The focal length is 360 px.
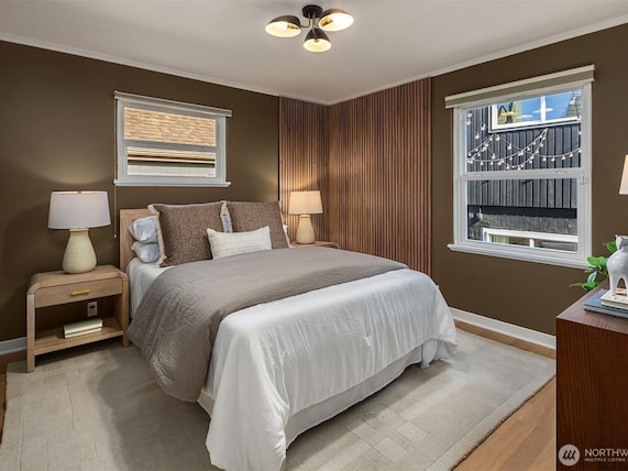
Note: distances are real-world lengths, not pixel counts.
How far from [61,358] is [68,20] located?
2416 mm

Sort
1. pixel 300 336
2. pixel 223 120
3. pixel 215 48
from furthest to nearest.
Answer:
pixel 223 120, pixel 215 48, pixel 300 336

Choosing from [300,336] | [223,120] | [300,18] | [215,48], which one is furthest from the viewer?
[223,120]

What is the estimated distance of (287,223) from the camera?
14.7ft

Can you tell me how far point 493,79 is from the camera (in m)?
3.22

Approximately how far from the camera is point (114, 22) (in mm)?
2504

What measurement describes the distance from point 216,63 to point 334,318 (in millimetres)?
2632

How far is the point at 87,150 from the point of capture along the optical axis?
3.07 meters

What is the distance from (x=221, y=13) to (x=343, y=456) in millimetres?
2696

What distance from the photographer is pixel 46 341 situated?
2.61 m

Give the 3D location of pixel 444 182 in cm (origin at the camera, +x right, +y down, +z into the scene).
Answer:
(130, -53, 364)

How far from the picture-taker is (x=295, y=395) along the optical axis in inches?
66.8

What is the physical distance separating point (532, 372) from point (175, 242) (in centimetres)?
276

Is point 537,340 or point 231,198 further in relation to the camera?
point 231,198

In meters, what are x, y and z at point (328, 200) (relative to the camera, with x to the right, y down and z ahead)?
(0.19, -0.46, 4.88)

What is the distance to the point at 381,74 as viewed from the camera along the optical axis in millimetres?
3649

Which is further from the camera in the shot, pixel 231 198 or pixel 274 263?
pixel 231 198

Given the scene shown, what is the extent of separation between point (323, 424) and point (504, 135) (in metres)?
2.87

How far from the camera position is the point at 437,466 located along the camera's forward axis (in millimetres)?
1663

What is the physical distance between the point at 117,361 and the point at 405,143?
132 inches

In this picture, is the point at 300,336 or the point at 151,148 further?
the point at 151,148

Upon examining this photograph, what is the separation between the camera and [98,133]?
123 inches

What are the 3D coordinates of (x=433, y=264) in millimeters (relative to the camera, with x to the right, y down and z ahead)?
(1237, 301, 3786)
